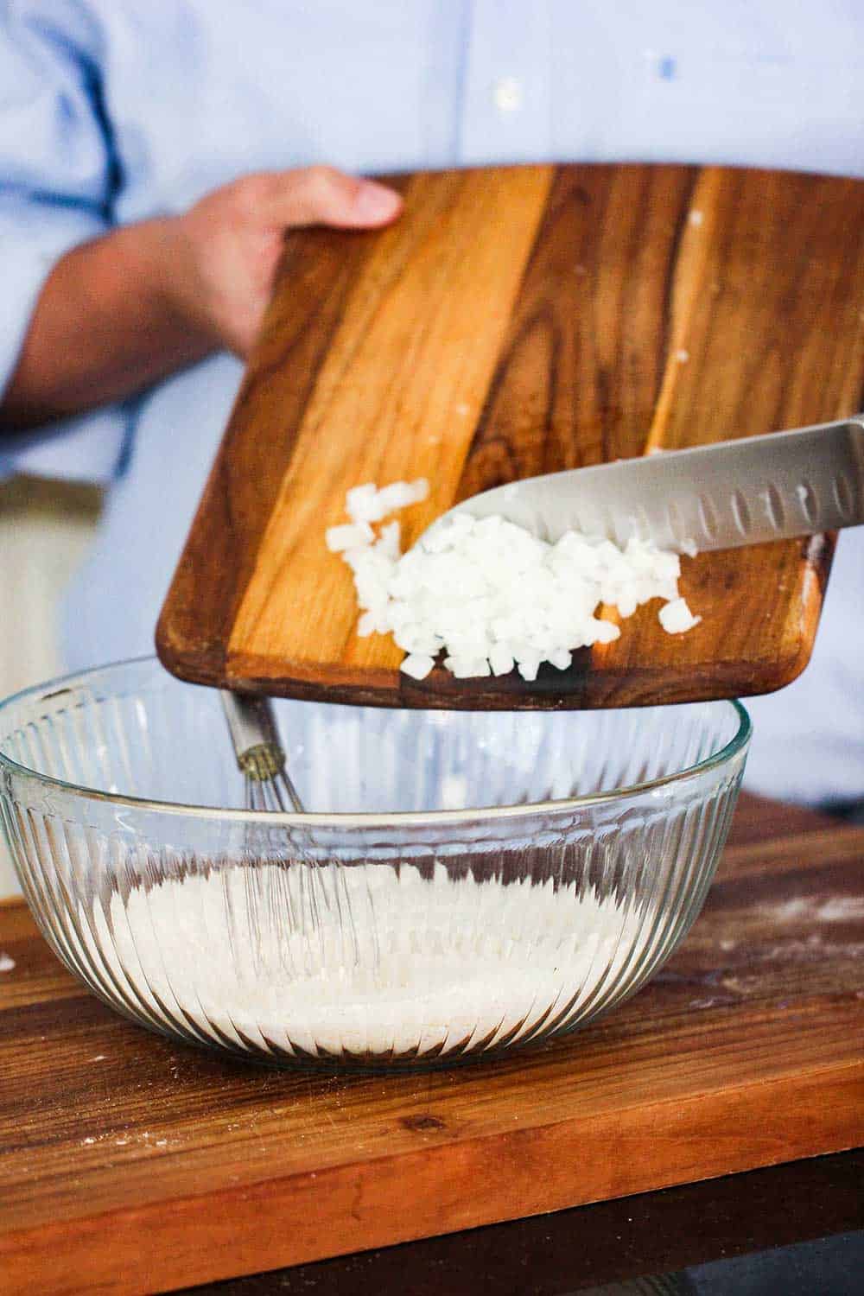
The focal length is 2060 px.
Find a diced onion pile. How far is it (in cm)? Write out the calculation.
Pixel: (495, 588)
Endpoints: (329, 547), (697, 617)
Size in pixels = sqrt((697 - 329)^2 + (617 - 547)^2) = 375 px
Physical size: about 12.5 cm
Distance = focal length * physical size / size in pixels = 2060 * 12.5 / 375 = 68.7 cm
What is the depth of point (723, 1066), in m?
0.653
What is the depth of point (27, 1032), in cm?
68.0
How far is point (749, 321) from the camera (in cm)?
79.3
